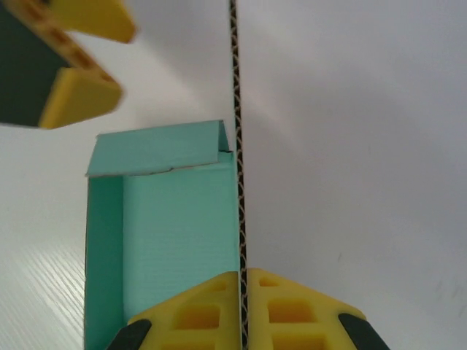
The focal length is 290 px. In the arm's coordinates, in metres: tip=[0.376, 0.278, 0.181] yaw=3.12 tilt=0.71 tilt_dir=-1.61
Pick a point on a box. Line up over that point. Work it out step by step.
Box: at (163, 229)
Where the gripper would land: (235, 262)
Offset right in the image ≈ -0.063 m
Offset up in the image ≈ 0.028 m
Image right, in the arm's axes = (cos(yaw), sin(yaw)) = (cos(3.12), sin(3.12)) = (-1.000, 0.022)
Image up, in the arm's axes = (-sin(yaw), cos(yaw)) = (-0.022, -1.000)
Move = offset right · image right + offset up · image up = -0.063 · (-1.000, 0.022) + 0.028 · (-0.022, -1.000) = (0.062, -0.029) m
Target = tip + move = (0.376, 0.278) + (0.062, -0.029) = (0.438, 0.249) m
Distance to move = √(0.062² + (-0.029)²) = 0.068 m
Already lined up (within 0.02 m)? 0.068 ≥ 0.02, so no
